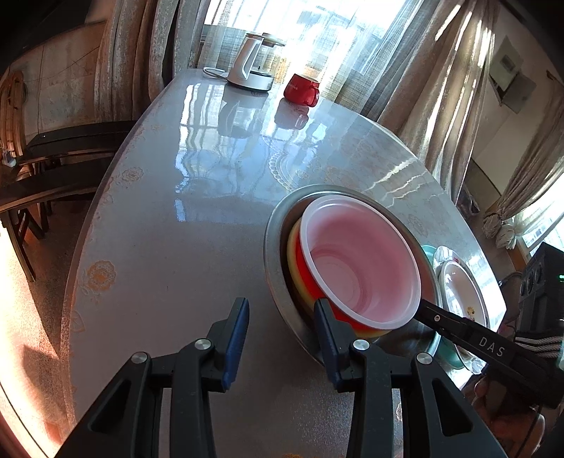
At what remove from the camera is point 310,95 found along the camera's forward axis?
0.481 meters

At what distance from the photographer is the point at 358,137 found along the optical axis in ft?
1.749

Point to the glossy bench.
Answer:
[56, 183]

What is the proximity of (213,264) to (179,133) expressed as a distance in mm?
217

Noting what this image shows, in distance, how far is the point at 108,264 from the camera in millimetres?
131

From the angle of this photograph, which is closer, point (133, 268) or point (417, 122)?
point (133, 268)

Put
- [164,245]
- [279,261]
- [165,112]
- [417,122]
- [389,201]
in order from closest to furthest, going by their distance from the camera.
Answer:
[279,261] < [164,245] < [165,112] < [389,201] < [417,122]

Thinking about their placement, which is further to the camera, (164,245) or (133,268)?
(164,245)

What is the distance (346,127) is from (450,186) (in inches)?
51.79

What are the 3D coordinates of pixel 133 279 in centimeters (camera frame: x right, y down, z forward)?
(-11.0, 2.6, 13.5)

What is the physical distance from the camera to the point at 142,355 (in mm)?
62

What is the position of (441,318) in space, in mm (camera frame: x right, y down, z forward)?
(148, 67, 150)

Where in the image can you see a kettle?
(252, 63)

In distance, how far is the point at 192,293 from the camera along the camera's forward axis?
148 mm

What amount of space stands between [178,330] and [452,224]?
0.668 m

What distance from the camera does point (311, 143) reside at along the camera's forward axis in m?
0.369

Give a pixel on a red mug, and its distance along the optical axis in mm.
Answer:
(301, 90), 471 mm

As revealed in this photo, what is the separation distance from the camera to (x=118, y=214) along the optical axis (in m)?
0.157

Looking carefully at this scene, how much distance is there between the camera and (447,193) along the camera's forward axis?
1265mm

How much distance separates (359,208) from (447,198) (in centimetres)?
73.1
